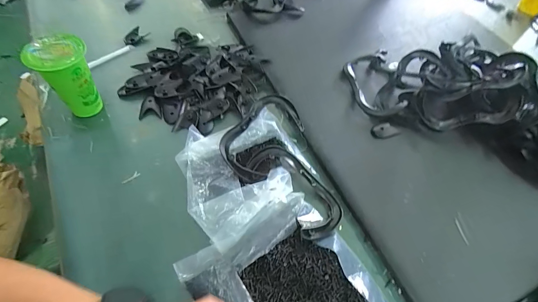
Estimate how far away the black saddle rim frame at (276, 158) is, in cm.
52.3
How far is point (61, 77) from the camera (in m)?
0.491
